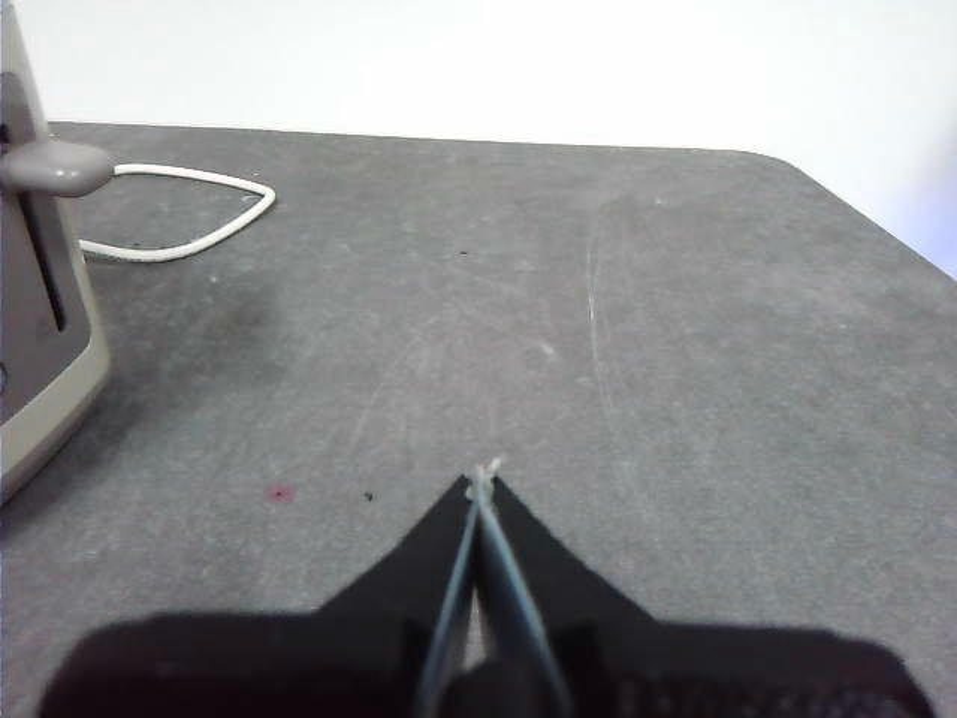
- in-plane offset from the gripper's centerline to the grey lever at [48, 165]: left 14 cm; up 5 cm
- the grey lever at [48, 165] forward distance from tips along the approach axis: 11 cm
